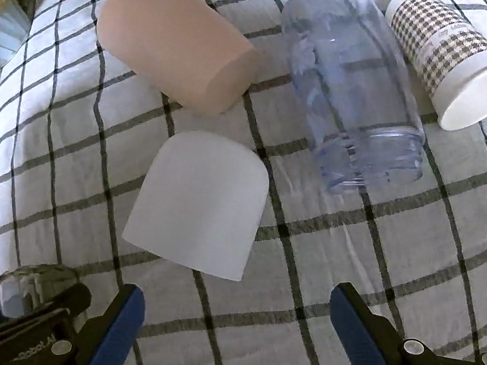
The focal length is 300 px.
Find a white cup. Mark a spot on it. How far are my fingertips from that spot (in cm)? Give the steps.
Where the fingertips would meet: pixel (239, 290), depth ≈ 12.9 cm
White cup: pixel (196, 213), depth ≈ 12.9 cm
Forward = object depth − fingertip depth = 12.9 − 12.9 = 0.0 cm
Right of the fingertips ≈ -1.9 cm
Down from the fingertips ≈ -3.4 cm
Distance = √(forward² + right² + down²) = √(0.0² + (-1.9)² + (-3.4)²) = 3.9 cm
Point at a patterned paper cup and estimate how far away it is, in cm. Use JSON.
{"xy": [467, 79], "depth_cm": 11.2}
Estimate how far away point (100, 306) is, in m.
0.193
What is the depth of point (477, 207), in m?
0.152
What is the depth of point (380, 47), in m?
0.122
